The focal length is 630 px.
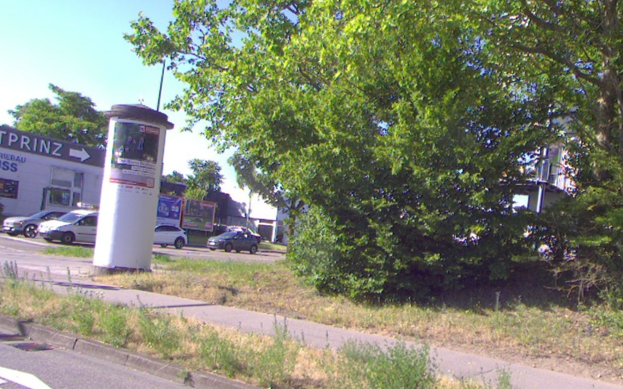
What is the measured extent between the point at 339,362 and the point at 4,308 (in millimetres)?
5320

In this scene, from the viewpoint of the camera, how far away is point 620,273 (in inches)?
388

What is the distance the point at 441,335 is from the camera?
32.6 ft

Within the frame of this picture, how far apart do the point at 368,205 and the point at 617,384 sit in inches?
206

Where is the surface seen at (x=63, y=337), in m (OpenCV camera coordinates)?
(-3.12, 1.77, 8.36)

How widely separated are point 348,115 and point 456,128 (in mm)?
2323

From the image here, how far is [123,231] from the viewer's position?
16307 mm

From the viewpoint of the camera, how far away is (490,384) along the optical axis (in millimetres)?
7303

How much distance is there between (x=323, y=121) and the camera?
39.6 feet

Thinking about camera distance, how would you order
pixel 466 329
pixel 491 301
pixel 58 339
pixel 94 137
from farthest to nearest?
pixel 94 137, pixel 491 301, pixel 466 329, pixel 58 339

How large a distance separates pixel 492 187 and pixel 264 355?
510cm

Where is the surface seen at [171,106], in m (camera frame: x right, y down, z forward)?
(-4.58, -2.78, 22.45)

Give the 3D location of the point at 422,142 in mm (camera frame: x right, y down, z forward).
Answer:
(1948, -877, 11005)

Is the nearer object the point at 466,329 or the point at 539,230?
the point at 466,329

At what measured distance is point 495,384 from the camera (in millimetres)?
7294

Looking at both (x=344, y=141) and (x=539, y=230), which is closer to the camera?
(x=344, y=141)

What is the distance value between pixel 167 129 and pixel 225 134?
6.98 metres

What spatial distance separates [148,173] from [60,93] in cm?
6463

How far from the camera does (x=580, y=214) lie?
420 inches

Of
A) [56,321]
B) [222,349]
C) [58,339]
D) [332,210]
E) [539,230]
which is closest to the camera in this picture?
[222,349]

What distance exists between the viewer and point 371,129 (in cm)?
1330

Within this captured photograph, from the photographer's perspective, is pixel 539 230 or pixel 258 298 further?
pixel 539 230

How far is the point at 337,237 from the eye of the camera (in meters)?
12.1
